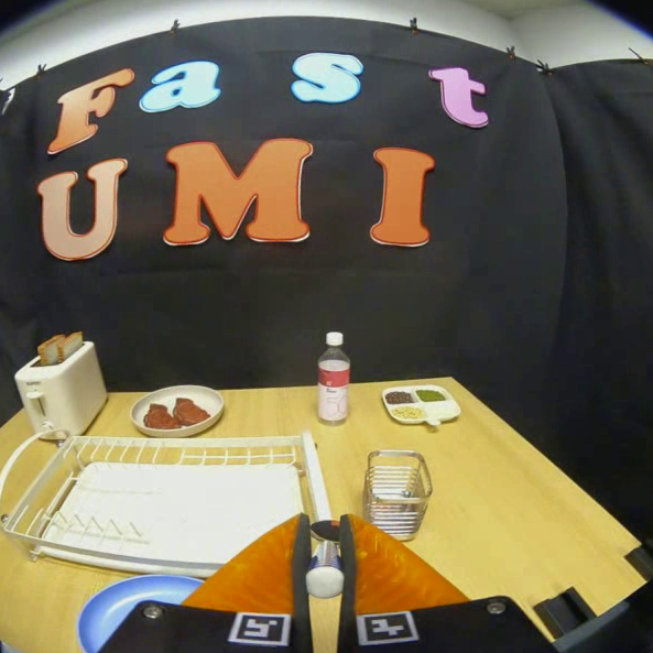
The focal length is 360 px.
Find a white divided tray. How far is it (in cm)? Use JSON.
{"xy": [421, 403], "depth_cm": 71.8}
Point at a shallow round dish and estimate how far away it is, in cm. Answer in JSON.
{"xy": [176, 410], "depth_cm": 69.3}
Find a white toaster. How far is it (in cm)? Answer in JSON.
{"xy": [60, 389], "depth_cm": 52.5}
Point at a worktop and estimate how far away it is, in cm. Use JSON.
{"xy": [520, 499], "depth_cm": 42.9}
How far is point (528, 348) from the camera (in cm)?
91.2
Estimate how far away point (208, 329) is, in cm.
86.0
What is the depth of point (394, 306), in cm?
88.3
